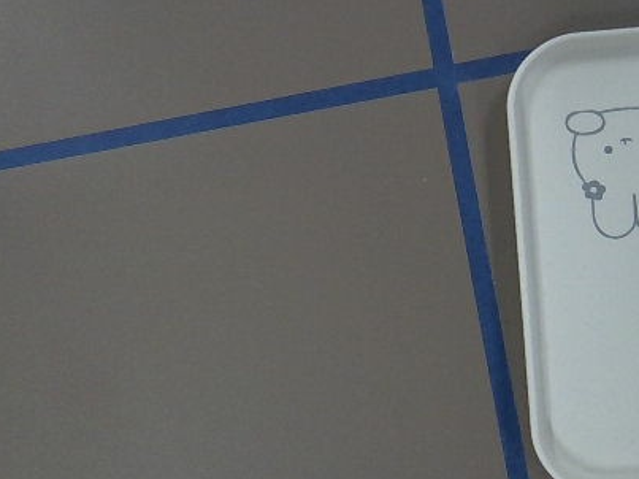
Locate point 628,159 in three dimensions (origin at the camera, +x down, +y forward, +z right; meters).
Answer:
(-0.039, 0.357, 0.150)

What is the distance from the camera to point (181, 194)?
1.246 feet

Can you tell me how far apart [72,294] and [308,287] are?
124 millimetres

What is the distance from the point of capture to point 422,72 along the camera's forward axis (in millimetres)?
367

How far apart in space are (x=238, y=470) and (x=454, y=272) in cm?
14.8

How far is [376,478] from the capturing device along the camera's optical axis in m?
0.37

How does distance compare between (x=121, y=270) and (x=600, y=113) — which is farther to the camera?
(x=121, y=270)

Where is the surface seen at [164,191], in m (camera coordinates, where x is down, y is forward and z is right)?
(-0.025, 0.380, -0.080)

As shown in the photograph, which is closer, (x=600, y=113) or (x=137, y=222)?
(x=600, y=113)

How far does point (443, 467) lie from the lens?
36.9cm

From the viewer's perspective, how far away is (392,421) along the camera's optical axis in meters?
0.37

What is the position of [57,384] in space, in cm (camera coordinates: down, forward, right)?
(7.6, 38.7, -13.7)

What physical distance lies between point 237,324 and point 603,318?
0.592 feet

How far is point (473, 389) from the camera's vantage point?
0.37 meters

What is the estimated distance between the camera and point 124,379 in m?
0.38

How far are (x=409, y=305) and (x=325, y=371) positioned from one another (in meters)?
0.05

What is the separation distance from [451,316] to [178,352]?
0.14 metres

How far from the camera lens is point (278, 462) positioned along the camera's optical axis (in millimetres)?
377

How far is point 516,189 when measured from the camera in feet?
1.15

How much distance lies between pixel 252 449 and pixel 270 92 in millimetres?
182
